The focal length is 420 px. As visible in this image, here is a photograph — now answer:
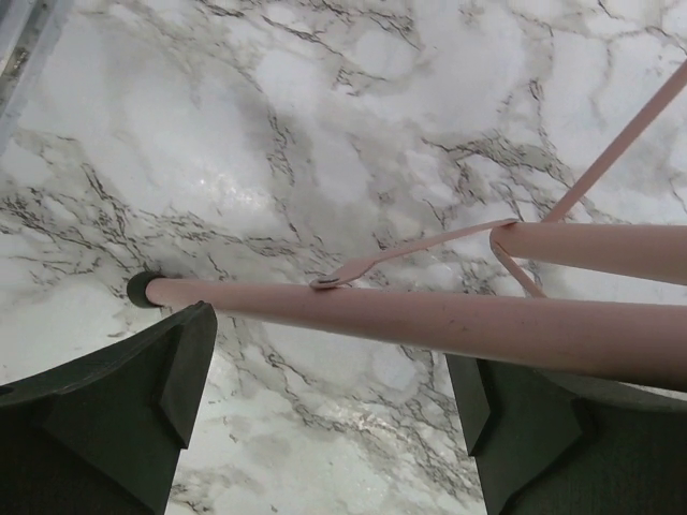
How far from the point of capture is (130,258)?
0.766 feet

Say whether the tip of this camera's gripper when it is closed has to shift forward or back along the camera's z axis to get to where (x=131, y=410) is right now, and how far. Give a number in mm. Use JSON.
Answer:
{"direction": "back", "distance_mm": 58}

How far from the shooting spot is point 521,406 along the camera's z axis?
0.282 ft

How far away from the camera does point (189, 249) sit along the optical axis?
23.8 centimetres

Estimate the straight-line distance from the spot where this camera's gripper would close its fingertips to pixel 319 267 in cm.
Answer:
10.3

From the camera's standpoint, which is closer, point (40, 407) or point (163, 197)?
point (40, 407)

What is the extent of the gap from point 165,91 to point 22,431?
21.0cm

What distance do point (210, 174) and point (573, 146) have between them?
22.7 cm

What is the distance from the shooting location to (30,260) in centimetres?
22.5

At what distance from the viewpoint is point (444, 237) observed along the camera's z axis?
0.26m

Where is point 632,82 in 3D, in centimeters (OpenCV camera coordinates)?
(18.6, -11.8, 27.1)

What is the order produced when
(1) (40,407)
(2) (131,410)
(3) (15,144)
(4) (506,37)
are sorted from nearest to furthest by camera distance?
(1) (40,407) < (2) (131,410) < (3) (15,144) < (4) (506,37)

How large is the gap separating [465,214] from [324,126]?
101 millimetres

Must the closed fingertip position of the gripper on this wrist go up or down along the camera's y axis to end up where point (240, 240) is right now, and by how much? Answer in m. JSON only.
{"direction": "up", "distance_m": 0.031}

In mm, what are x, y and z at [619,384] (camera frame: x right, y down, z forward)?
(52, 23, 79)

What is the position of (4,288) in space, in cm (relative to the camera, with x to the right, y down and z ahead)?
(-18.5, 1.4, 22.5)

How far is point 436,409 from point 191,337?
194 millimetres

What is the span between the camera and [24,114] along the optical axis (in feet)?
0.71

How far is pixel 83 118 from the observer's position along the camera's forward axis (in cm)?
22.2

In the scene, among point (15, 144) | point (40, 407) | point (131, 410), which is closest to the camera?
point (40, 407)

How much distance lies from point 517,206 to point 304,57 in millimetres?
158

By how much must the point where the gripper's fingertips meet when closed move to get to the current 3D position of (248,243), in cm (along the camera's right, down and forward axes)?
(-5.0, -3.0, 9.4)

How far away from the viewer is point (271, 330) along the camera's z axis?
25.0cm

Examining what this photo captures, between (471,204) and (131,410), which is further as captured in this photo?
(471,204)

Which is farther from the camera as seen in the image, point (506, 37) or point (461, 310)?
point (506, 37)

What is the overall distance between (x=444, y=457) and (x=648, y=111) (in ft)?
0.87

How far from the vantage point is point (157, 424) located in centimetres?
10.4
